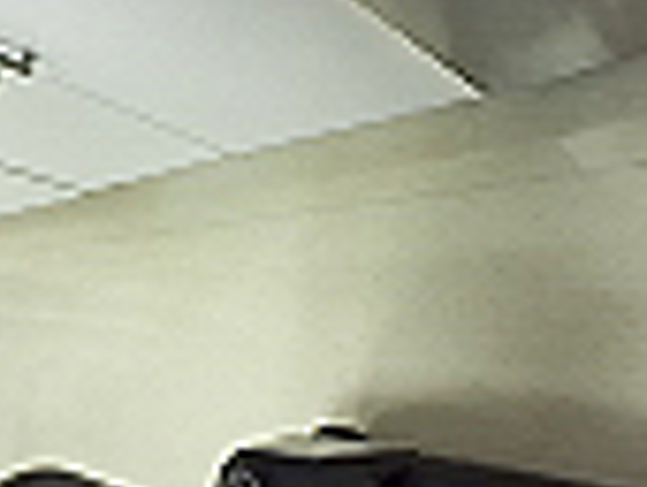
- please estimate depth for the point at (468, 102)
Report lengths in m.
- Looks like 1.071 m.
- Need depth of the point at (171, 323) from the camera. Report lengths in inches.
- About 54.9 in.
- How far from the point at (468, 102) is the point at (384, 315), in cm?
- They're about 34.5 cm apart.
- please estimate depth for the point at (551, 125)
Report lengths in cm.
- That's 98.8 cm.
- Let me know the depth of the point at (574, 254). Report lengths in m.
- Depth: 0.937 m.
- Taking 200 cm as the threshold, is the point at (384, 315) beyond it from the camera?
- no
